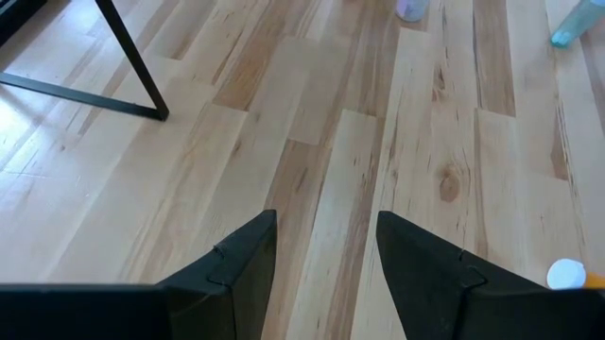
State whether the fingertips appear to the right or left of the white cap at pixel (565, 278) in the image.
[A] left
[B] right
[A]
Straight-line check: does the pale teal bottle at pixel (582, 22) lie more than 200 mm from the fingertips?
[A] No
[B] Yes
[B]
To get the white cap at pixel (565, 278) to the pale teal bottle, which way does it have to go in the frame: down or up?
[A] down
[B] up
[B]
